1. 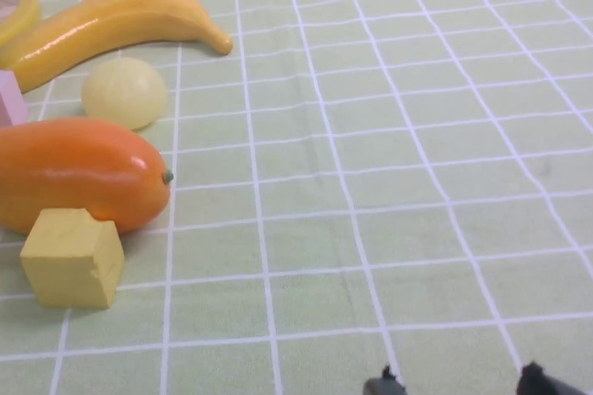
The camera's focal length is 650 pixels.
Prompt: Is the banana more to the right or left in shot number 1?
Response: left

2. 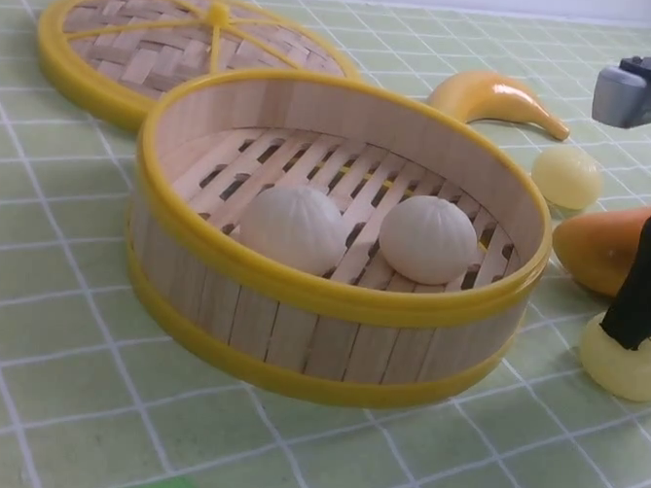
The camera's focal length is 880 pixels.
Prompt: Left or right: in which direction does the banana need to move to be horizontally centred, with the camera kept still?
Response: left

